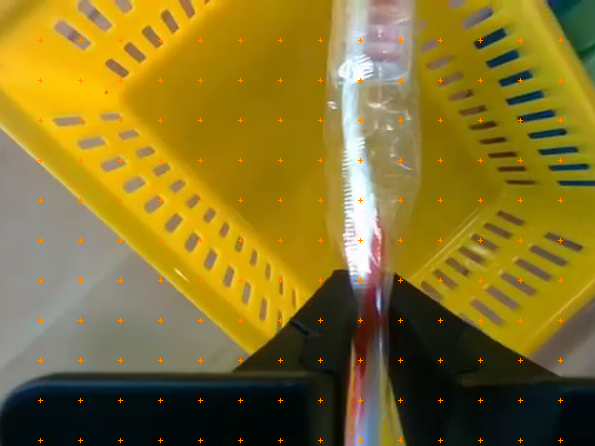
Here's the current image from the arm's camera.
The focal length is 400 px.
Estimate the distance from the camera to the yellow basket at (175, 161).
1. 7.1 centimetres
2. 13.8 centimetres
2
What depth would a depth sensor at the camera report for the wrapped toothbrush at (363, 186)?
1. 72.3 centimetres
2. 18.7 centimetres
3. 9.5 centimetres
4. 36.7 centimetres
3
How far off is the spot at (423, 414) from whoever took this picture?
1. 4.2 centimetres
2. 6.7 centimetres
2
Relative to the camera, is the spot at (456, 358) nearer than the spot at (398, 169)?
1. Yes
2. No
1
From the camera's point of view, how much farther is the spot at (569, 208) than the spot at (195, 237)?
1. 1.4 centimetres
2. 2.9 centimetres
2
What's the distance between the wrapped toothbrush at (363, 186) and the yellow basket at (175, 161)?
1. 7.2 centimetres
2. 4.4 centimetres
1
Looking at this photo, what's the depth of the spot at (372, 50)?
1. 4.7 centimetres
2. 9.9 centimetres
2
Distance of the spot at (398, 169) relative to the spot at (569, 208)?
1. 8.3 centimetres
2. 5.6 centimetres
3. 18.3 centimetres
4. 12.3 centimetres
1
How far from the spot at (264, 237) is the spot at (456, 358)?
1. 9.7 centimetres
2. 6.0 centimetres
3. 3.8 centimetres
1
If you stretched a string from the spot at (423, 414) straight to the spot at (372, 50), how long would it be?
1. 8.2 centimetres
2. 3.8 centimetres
1
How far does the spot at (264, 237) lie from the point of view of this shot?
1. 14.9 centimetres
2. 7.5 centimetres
1
